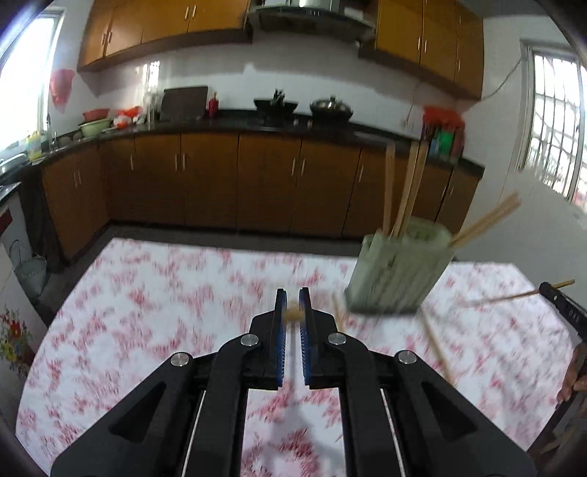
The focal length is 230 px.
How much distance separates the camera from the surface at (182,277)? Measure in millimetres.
340 mm

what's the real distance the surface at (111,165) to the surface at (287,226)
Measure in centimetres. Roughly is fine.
142 cm

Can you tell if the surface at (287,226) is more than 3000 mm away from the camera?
no

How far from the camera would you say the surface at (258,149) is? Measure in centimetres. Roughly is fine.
127 cm

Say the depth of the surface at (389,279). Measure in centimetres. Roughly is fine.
28 cm

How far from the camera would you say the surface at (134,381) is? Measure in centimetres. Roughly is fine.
18 cm

